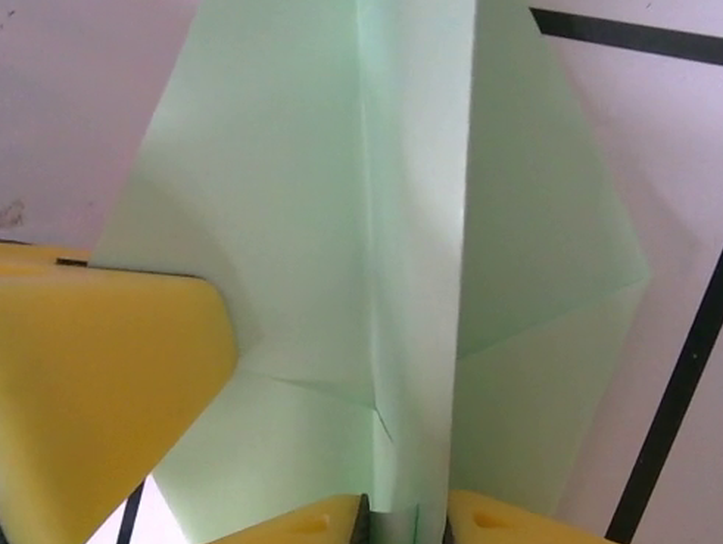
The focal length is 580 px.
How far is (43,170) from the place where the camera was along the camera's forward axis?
0.155 metres

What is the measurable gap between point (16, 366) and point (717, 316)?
3.69 inches

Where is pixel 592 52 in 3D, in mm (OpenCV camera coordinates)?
(38, -36, 95)

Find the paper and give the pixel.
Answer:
(404, 213)

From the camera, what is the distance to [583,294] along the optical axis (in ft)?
0.307

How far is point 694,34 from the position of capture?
88 millimetres

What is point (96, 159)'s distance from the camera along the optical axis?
0.146 m

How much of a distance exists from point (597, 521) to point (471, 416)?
2.7 cm

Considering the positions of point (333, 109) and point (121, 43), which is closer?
point (333, 109)

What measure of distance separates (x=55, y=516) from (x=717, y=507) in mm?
92

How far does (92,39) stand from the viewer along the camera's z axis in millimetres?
147

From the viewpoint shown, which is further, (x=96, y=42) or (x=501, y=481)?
(x=96, y=42)

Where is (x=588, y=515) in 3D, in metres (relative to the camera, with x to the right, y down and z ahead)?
(0.038, 0.041, 0.093)

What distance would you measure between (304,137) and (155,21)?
6.8 centimetres

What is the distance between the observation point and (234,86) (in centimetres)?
9.2

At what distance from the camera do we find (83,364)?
0.227 feet

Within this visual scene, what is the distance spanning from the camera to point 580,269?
0.094 meters

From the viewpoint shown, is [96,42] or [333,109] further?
[96,42]
